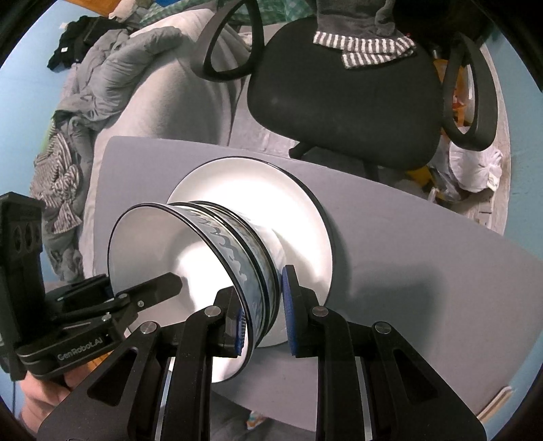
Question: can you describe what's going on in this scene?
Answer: a gripper is reaching over a grey table where there's some white dishware with dark rims. a black chair with armrests sits by the table, with some clothing on it. off to the side there's a bed or similar soft surface with rumpled grey fabric on it.

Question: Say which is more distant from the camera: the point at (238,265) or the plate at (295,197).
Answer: the plate

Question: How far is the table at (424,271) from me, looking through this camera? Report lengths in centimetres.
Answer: 15.6 centimeters

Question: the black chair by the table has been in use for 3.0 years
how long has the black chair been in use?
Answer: 3.0 years

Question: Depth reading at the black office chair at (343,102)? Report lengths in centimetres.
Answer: 36.6 centimeters

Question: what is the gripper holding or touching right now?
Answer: it looks like it's gripping a stack of white dishes with dark rims.

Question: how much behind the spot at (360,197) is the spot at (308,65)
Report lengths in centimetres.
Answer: 20.3 centimeters

